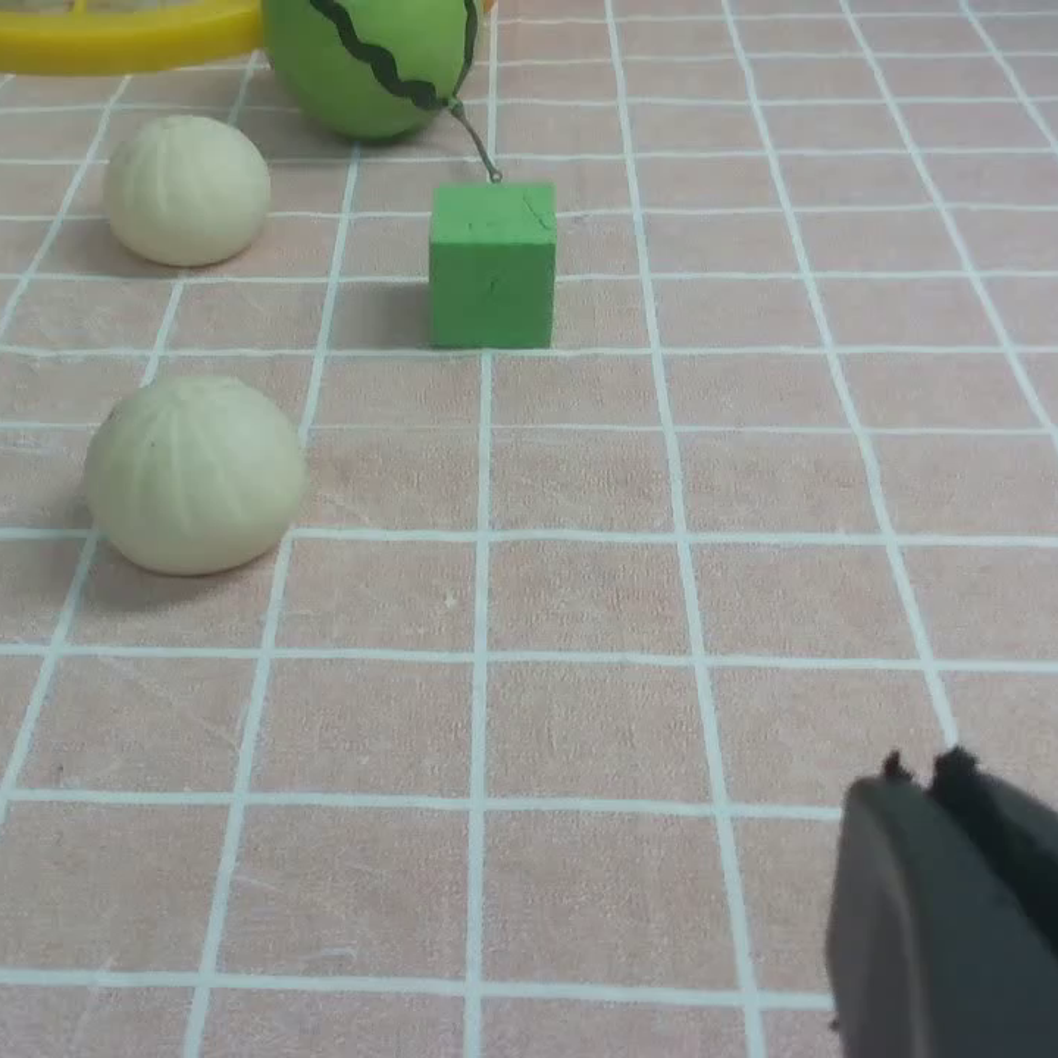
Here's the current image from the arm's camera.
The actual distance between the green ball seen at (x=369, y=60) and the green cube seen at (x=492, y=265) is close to 12 centimeters.
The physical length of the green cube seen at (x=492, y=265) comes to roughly 5 centimeters.
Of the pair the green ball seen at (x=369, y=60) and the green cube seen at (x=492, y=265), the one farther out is the green ball.
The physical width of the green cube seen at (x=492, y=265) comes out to 4 centimeters.
